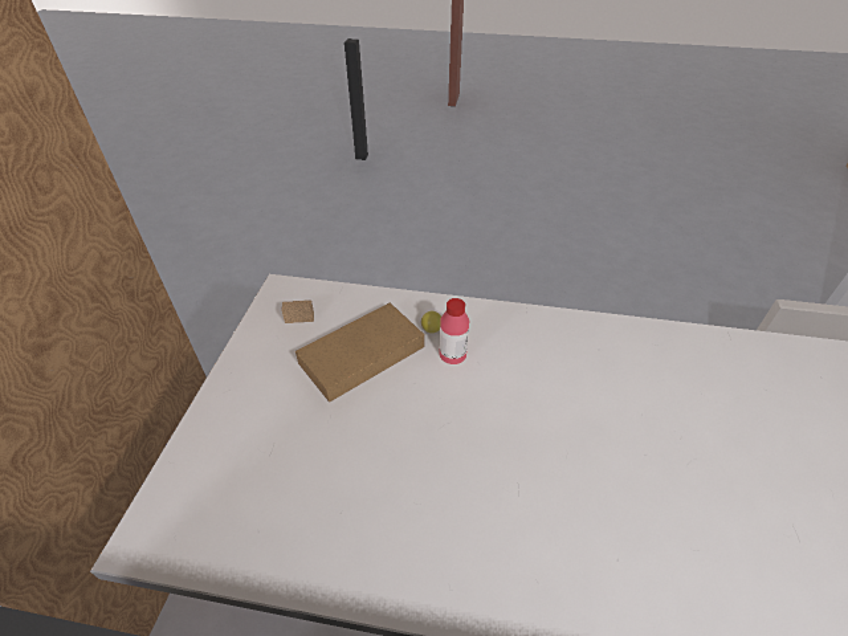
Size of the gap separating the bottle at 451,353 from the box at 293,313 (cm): 24.1
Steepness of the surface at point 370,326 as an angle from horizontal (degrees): 0
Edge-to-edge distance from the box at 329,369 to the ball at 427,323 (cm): 1.7
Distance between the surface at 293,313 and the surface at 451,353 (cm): 29.7
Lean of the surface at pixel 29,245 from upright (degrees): 0
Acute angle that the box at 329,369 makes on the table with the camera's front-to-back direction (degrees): 52
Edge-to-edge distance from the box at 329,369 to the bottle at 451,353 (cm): 2.8
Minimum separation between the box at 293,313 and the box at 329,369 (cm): 7.3
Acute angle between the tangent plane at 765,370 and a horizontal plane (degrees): 0
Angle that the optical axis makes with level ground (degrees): 45
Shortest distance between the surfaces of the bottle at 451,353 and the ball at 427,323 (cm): 2.5
